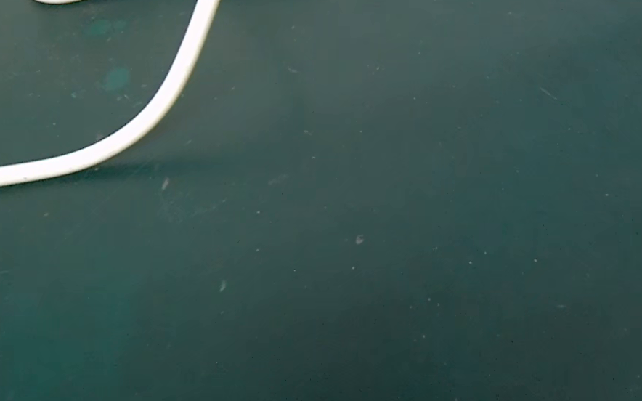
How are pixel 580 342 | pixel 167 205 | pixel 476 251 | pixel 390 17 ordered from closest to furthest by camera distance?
pixel 580 342 < pixel 476 251 < pixel 167 205 < pixel 390 17

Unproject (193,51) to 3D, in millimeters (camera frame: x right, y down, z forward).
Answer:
(-53, -61, 220)

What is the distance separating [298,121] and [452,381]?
13.1 cm

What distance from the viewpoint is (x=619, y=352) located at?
160 mm

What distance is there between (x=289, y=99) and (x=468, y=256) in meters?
0.116

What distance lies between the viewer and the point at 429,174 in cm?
21.2

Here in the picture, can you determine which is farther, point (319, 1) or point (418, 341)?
point (319, 1)

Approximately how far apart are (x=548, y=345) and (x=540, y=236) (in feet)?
0.141

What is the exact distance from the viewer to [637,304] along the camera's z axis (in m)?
0.168

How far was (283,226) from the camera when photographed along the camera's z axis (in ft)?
0.674

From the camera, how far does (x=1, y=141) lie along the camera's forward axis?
0.250 metres

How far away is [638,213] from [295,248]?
14.4cm

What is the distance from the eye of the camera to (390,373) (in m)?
0.167

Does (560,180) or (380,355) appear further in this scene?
(560,180)

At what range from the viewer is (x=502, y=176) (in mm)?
208

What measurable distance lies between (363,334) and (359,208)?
0.170ft

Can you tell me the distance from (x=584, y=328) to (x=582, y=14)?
187 millimetres

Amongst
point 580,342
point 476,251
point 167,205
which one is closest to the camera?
point 580,342

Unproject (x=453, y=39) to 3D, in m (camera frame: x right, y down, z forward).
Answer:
(0.076, -0.084, 0.263)

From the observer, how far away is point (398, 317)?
6.99 inches

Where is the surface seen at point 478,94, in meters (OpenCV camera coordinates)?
(0.081, -0.051, 0.238)

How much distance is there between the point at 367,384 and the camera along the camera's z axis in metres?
0.166

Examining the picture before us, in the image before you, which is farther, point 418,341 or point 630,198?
point 630,198
